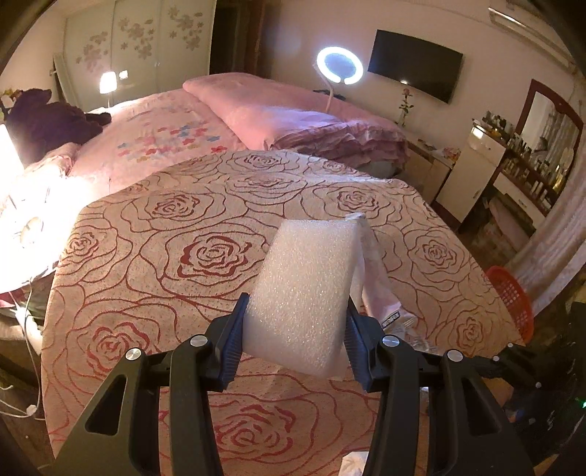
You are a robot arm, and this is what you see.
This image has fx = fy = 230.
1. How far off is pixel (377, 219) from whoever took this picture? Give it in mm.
I'd estimate 312mm.
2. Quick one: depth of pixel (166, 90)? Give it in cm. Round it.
That's 230cm.
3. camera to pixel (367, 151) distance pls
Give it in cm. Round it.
82cm.
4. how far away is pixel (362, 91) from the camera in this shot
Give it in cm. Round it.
Close to 195cm.
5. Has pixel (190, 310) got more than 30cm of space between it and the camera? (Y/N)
N.
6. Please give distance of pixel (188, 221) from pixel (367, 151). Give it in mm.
approx 797mm
